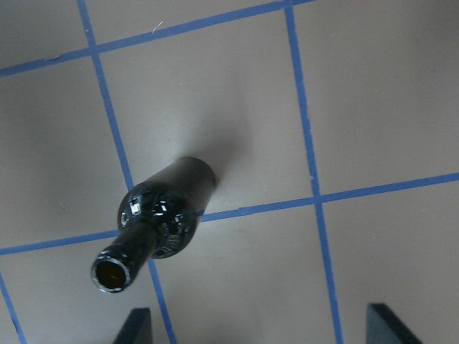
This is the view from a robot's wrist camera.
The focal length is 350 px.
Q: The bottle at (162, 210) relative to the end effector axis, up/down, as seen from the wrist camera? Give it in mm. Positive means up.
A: +23
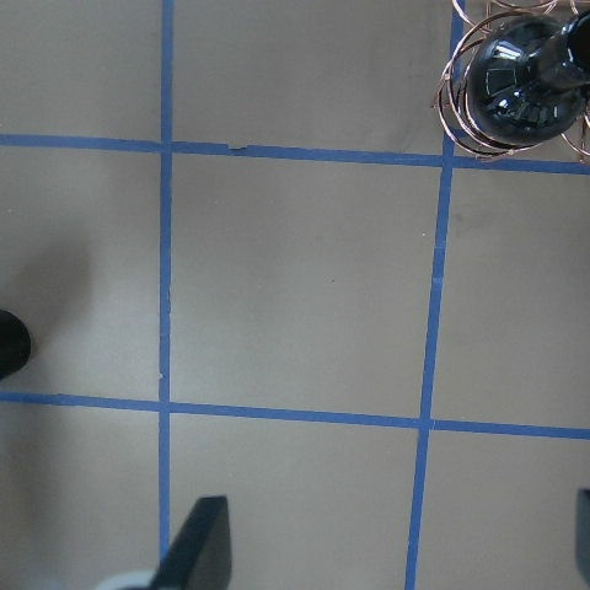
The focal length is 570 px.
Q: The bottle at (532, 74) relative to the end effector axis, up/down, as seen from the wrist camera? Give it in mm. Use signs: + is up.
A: +157
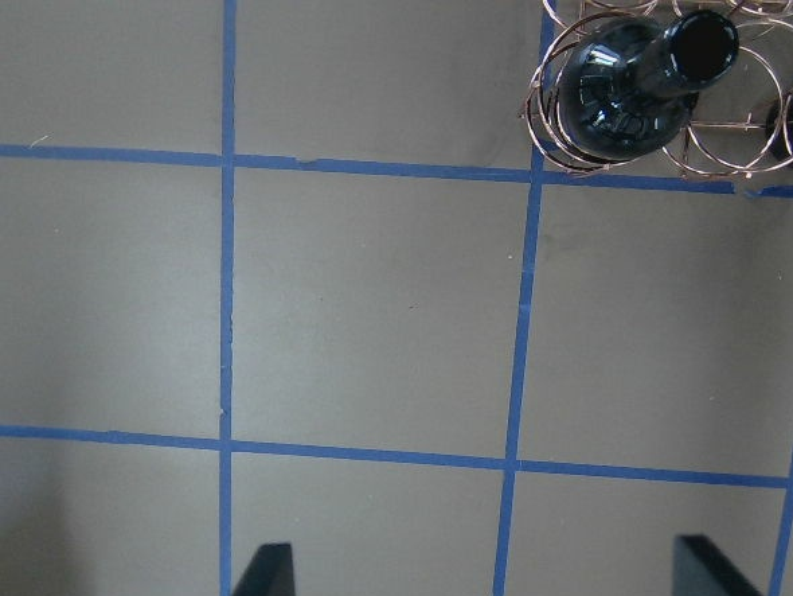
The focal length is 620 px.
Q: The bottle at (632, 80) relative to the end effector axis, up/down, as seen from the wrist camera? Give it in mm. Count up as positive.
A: +156
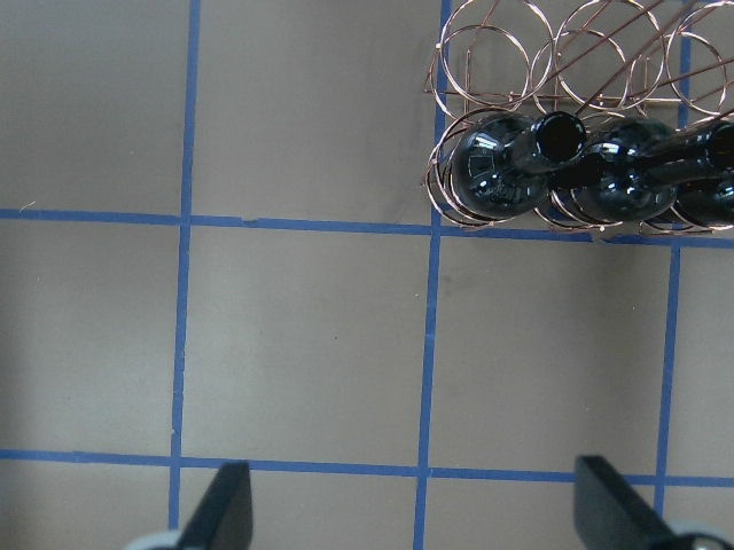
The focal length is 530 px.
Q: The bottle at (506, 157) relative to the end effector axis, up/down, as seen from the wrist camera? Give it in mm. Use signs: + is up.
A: +114
